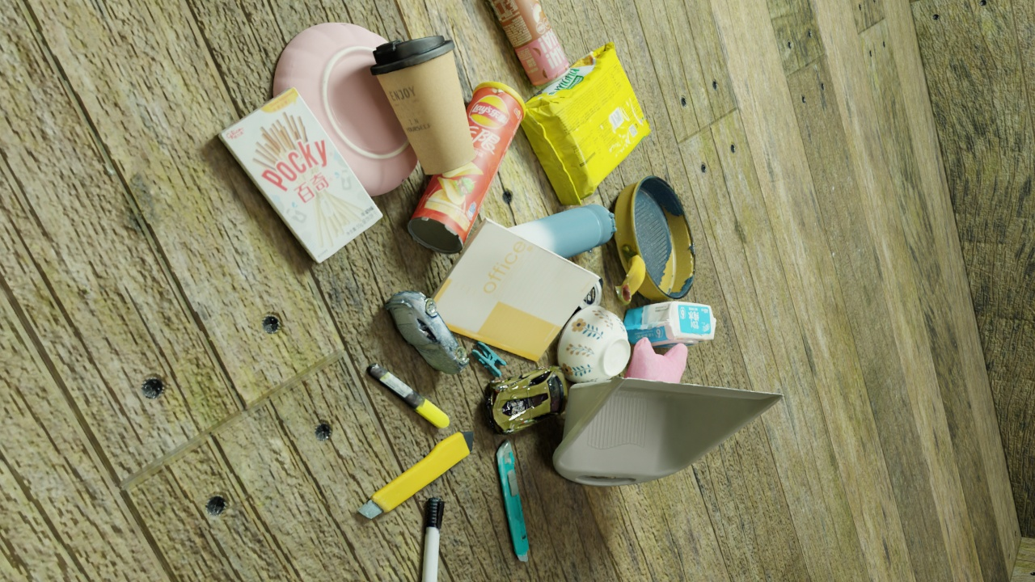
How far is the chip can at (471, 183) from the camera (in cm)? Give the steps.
Opposite edges: (509, 87), (428, 248)
True size across the line of sight ≈ 21.8 cm
Size in the image = √((509 − 428)² + (248 − 87)²) = 180 px
Focal length ≈ 740 px
Depth = focal length × true size / size in the image = 740 × 21.8 / 180 = 89.6 cm
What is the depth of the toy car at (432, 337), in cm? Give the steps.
Opposite edges: (400, 291), (453, 374)
True size across the line of sight ≈ 11.1 cm
Size in the image = √((453 − 400)² + (374 − 291)²) = 98 px
Depth = focal length × true size / size in the image = 740 × 11.1 / 98 = 83.8 cm
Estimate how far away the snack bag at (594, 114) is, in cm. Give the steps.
Opposite edges: (544, 88), (596, 189)
True size across the line of sight ≈ 16.5 cm
Size in the image = √((596 − 544)² + (189 − 88)²) = 114 px
Depth = focal length × true size / size in the image = 740 × 16.5 / 114 = 107.1 cm
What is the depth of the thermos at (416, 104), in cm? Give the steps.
Opposite edges: (409, 39), (436, 175)
True size across the line of sight ≈ 14.8 cm
Size in the image = √((436 − 409)² + (175 − 39)²) = 139 px
Depth = focal length × true size / size in the image = 740 × 14.8 / 139 = 78.8 cm
